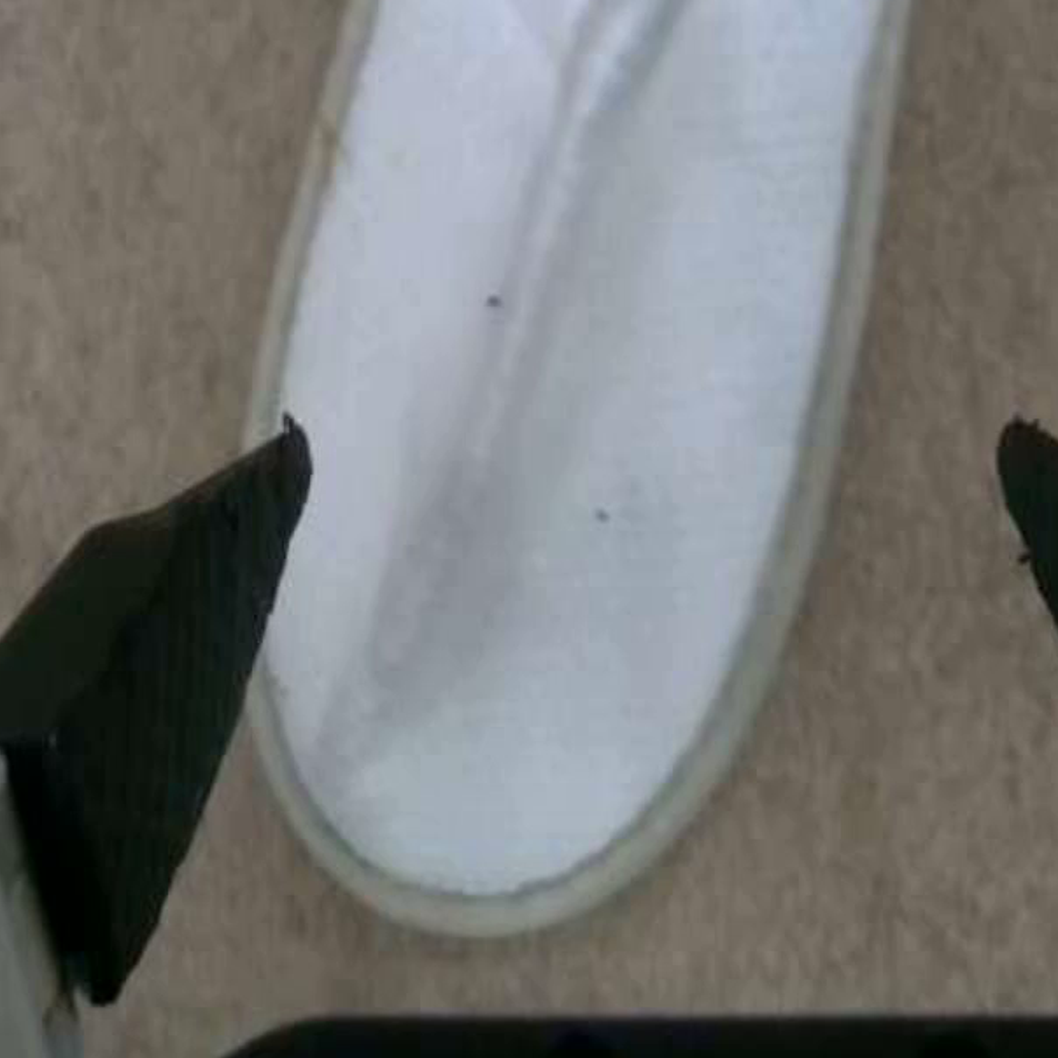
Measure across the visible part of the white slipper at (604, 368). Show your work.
Real size ≈ 12.0 cm
Edge pixels: (271, 318), (842, 404)
Apparent size = √((842 − 271)² + (404 − 318)²) = 577 px
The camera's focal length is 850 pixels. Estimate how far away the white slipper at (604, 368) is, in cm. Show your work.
Depth = focal length × real size / apparent size = 850 × 12.0 / 577 = 17.7 cm
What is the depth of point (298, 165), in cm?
17.8
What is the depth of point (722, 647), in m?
0.17
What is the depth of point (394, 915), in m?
0.19
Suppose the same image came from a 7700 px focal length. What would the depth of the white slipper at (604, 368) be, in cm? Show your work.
Depth = focal length × real size / apparent size = 7700 × 12.0 / 577 = 160.1 cm
